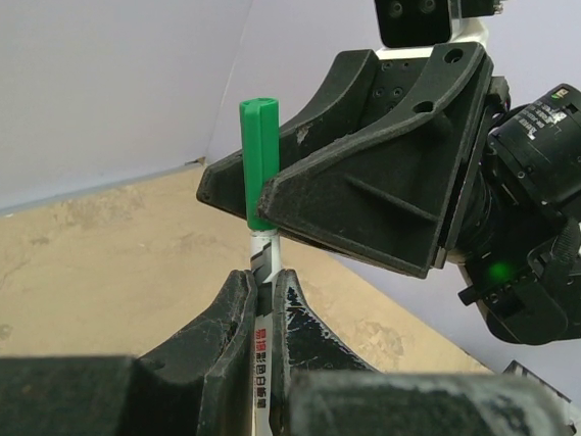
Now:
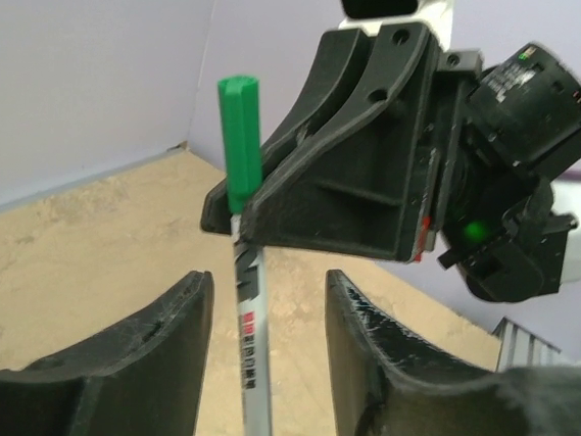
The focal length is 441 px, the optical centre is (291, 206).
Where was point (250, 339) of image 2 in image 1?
moved
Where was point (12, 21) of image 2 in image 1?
[52, 27]
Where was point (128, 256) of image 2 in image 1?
[140, 266]
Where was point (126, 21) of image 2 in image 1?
[159, 36]
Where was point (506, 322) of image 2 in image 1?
[516, 365]
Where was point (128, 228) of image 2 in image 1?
[142, 238]
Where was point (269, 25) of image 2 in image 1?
[297, 50]
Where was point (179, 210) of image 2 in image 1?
[193, 224]
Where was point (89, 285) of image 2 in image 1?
[99, 292]
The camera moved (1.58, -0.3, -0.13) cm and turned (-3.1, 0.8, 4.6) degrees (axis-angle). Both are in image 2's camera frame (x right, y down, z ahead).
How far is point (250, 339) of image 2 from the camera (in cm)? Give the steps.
In image 1: it moved, so can't triangulate
Estimated depth ≈ 14.1 cm
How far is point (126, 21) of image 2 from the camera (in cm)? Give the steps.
In image 1: (159, 36)
Lens distortion: small
With the camera's turn undone = (159, 36) rotated by (3.1, -0.8, -4.6) degrees = (135, 19)
Shift in x = 135 - 126 = 9 px, too small to triangulate
Estimated depth ≈ 69.5 cm
